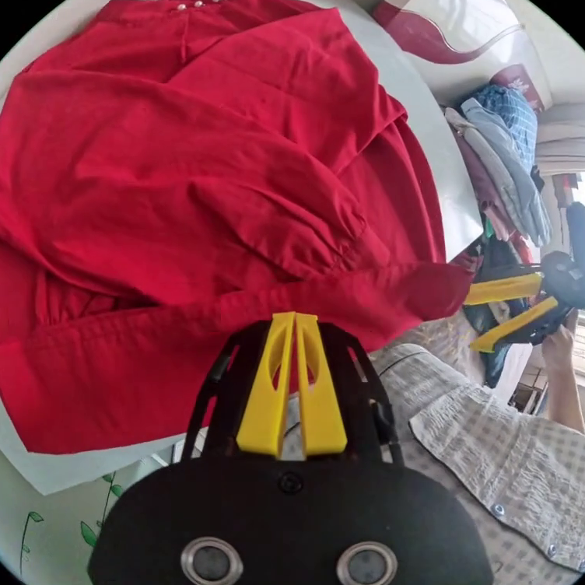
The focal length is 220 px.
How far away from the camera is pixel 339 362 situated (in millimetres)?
87

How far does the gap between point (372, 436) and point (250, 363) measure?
0.05 metres

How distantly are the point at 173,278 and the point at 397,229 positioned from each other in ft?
0.66

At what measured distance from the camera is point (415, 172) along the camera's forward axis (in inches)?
7.92

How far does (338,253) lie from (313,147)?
0.295ft

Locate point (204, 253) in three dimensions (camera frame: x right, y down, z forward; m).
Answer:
(-0.059, -0.027, 0.141)

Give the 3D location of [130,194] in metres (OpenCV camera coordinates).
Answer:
(-0.109, -0.069, 0.117)

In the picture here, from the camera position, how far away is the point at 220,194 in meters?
0.14

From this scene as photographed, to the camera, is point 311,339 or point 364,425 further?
point 311,339

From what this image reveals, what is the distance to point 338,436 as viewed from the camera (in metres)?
0.06

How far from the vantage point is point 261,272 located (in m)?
0.16

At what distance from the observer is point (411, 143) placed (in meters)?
0.19

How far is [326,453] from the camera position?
0.06 meters

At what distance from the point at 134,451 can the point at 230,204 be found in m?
0.23

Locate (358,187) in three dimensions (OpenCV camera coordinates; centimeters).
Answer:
(5.8, -9.5, 18.1)

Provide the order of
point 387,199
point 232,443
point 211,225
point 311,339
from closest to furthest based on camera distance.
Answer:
point 232,443 → point 311,339 → point 211,225 → point 387,199

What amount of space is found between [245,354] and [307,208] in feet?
0.38

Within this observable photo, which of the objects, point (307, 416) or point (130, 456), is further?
point (130, 456)

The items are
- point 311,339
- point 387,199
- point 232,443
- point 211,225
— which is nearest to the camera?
point 232,443

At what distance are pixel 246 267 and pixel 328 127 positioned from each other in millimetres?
141

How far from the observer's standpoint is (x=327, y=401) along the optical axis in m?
0.07

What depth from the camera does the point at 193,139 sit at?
0.13 m

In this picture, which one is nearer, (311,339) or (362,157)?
(311,339)
